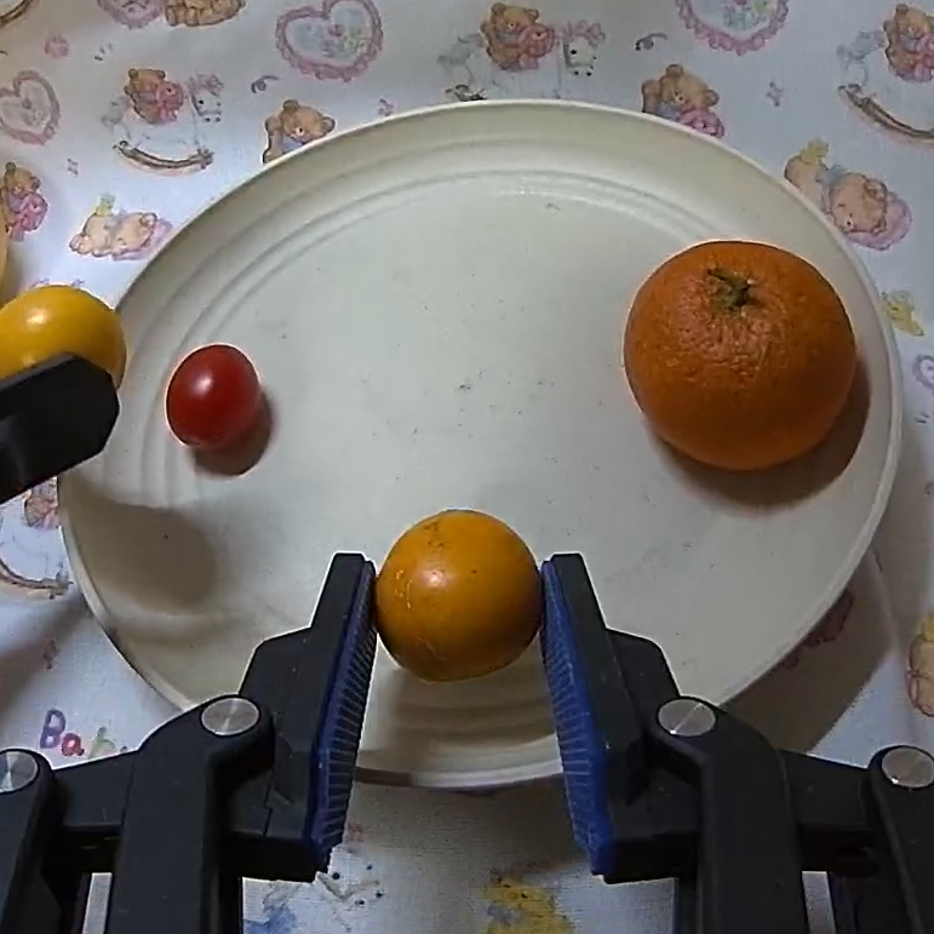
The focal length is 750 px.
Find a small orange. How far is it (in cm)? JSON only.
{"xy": [456, 594], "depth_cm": 10.9}
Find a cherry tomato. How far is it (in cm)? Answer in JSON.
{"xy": [213, 394], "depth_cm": 17.1}
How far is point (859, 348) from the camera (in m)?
0.147
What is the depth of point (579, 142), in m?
0.216
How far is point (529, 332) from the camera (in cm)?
18.8
